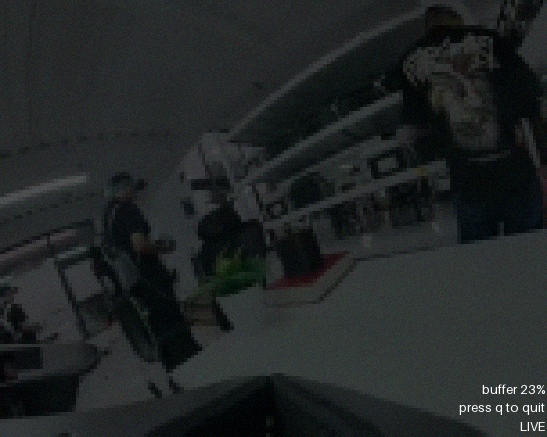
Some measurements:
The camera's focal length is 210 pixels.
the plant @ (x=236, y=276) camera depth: 43 cm.
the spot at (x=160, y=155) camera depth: 347 cm.
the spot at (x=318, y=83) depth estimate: 151 cm.
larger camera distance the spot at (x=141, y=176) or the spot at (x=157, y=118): The spot at (x=141, y=176).
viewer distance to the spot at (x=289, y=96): 158 cm.
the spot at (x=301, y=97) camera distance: 165 cm.
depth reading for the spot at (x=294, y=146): 169 cm.
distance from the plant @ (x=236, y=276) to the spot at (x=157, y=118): 306 cm.
